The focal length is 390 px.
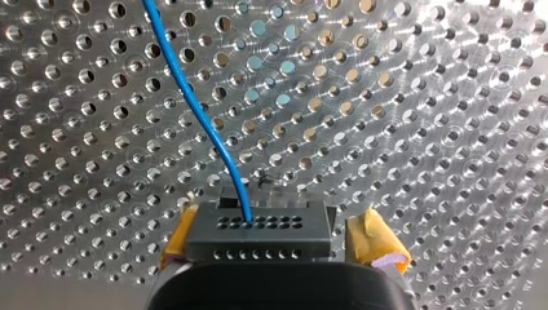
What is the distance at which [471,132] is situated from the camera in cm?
25.1

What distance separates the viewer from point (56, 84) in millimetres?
240

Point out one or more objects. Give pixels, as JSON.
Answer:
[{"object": "black connector", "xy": [261, 233]}]

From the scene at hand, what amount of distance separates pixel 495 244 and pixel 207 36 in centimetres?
24.7

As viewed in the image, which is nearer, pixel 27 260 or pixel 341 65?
pixel 341 65

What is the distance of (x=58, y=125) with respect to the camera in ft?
0.820

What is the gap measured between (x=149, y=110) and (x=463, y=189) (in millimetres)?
215

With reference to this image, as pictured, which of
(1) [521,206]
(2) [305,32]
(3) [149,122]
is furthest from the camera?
(1) [521,206]

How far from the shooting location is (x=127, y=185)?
0.267 metres

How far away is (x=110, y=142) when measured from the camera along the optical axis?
0.835ft

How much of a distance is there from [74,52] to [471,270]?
0.310m

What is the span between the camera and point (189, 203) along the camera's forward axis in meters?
0.272

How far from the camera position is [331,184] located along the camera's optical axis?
0.266 m

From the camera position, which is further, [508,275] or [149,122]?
[508,275]

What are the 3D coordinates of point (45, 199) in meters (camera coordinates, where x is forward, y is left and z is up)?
(0.271, 0.159, -0.023)

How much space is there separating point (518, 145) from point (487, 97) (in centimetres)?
4.2

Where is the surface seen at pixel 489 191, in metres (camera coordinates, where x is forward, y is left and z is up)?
(0.268, -0.146, -0.018)

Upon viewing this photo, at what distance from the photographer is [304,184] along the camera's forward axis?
0.266 meters
